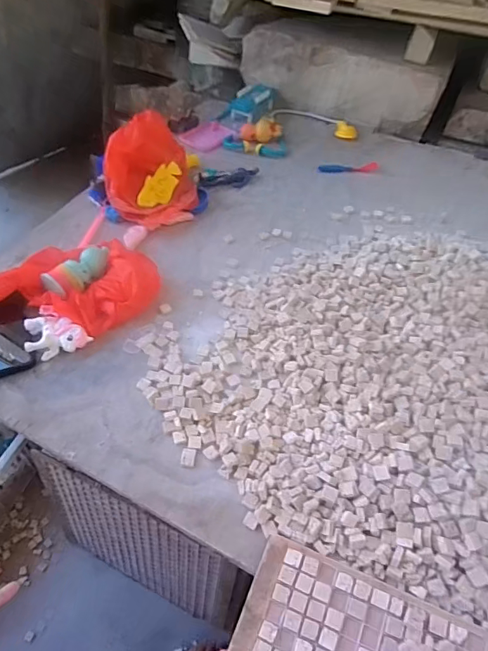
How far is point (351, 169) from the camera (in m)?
0.913
